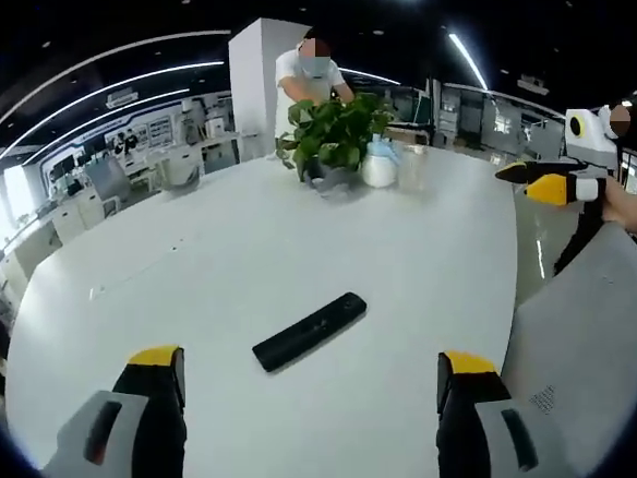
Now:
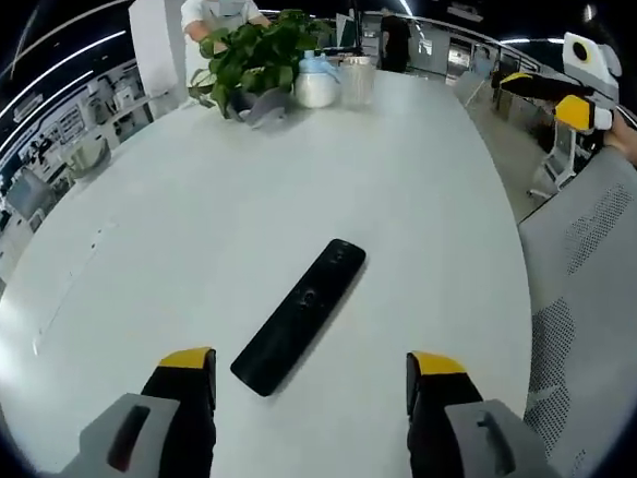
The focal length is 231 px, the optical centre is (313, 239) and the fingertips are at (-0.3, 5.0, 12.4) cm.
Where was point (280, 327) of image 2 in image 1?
[299, 333]
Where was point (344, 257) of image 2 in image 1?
[351, 304]
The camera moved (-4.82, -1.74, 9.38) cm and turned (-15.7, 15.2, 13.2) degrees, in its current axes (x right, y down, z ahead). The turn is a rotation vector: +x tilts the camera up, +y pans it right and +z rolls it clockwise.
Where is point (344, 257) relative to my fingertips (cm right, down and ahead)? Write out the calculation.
Match in image 1: (351, 304)
Lens distortion: too large to triangulate
Depth ≈ 20.9 cm
Right of the camera = (x - centre x) * depth / focal length = (344 - 313) * 20.9 / 231 = 2.8 cm
Down from the camera = (y - centre y) * depth / focal length = (257 - 239) * 20.9 / 231 = 1.6 cm
Offset = (right, down, depth) - fingertips = (2.8, 1.6, 20.9) - (-0.3, 5.0, 12.4) = (3.1, -3.4, 8.5) cm
Would closing now pinch that exact spot? no
